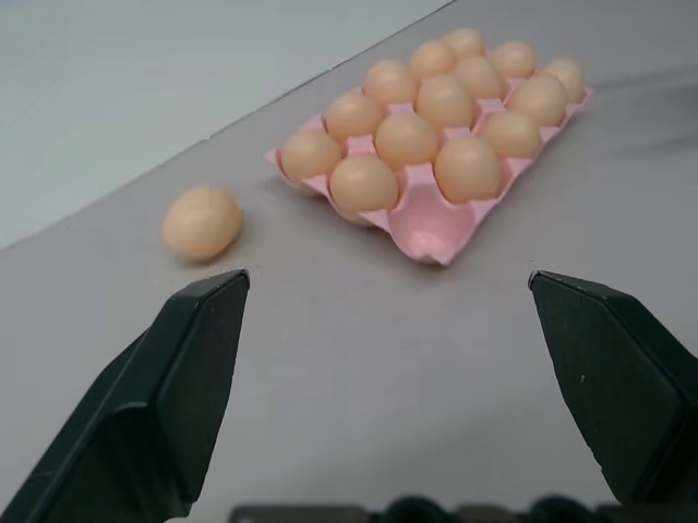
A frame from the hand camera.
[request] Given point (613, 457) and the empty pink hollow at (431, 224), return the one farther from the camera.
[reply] the empty pink hollow at (431, 224)
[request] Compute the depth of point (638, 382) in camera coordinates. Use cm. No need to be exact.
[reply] 7 cm
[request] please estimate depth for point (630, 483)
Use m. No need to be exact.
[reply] 0.07 m
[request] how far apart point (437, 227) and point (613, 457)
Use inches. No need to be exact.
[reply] 8 in
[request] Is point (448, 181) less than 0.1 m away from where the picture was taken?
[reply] nope
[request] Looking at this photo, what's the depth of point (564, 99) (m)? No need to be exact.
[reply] 0.29 m
